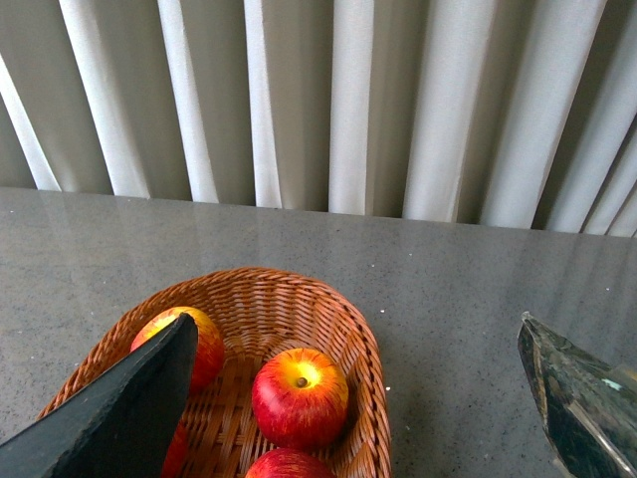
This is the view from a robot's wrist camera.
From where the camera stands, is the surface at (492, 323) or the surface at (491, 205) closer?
The surface at (492, 323).
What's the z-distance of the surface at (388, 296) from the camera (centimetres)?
Approximately 49.9 cm.
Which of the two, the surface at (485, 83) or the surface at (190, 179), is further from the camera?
The surface at (190, 179).
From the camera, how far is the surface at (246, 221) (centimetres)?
Approximately 66.5 cm.
